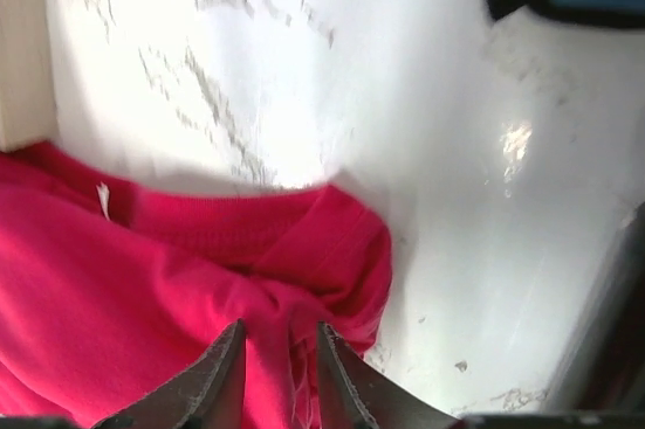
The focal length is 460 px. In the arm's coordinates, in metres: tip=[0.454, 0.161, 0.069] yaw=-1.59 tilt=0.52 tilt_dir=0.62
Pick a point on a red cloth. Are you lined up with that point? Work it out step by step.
Red cloth: pixel (79, 310)
Spot straight below the gripper: (286, 323)
Error right in the image ≈ -0.074 m
Error up in the image ≈ -0.001 m
Image right, in the arm's axes = (cos(yaw), sin(yaw)) = (cos(-1.59), sin(-1.59)) = (-0.019, -1.000)
Image up, in the arm's axes = (-sin(yaw), cos(yaw)) = (1.000, -0.019)
Move = error right × image right + error up × image up = -0.074 × (-0.019, -1.000) + (-0.001) × (1.000, -0.019) = (0.000, 0.074) m
New position = tip + move = (0.454, 0.161) + (0.000, 0.074) = (0.454, 0.235) m
Distance to move = √(0.000² + 0.074²) = 0.074 m
Lined up (within 0.02 m)? 0.074 ≥ 0.02, so no
